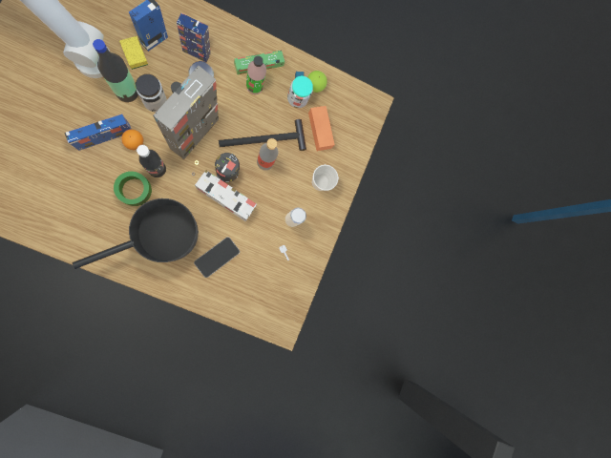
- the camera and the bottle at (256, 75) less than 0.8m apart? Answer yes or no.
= no
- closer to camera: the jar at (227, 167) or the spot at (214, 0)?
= jar at (227, 167)
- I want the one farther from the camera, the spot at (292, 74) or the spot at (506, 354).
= spot at (506, 354)
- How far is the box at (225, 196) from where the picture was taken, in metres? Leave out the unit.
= 1.32
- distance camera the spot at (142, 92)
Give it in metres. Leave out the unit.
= 1.24
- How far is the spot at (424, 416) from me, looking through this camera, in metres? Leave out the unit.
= 1.85
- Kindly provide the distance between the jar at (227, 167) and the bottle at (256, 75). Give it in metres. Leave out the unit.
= 0.31
